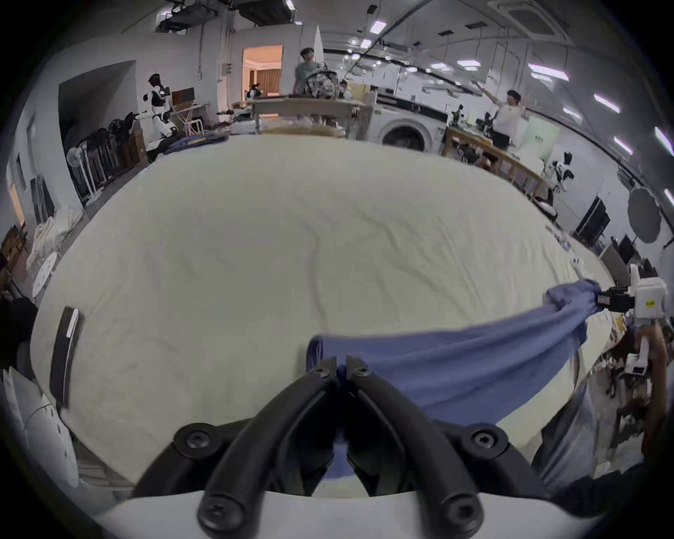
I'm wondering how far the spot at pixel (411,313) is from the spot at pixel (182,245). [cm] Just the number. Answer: 35.2
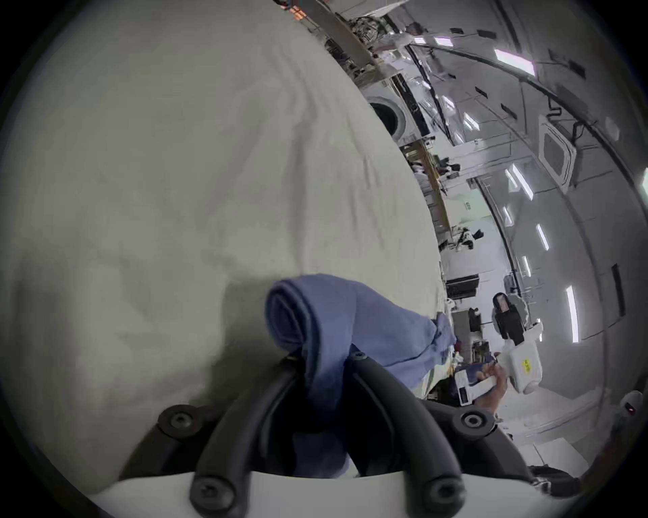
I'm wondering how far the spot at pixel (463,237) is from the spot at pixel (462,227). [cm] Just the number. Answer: 46.1
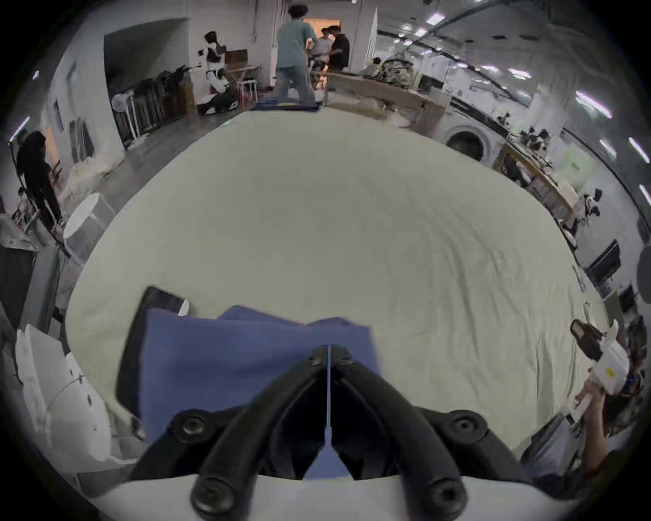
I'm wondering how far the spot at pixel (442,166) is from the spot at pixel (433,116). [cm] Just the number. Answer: 101.8
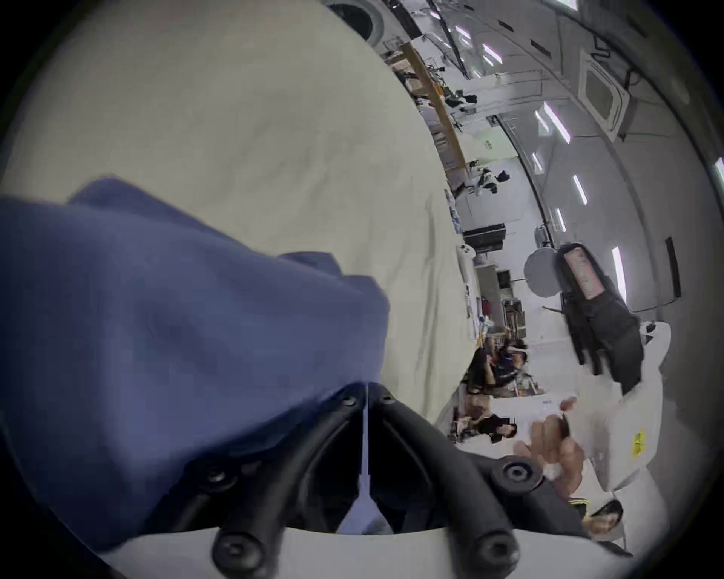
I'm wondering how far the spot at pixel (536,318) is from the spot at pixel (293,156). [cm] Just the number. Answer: 628.1
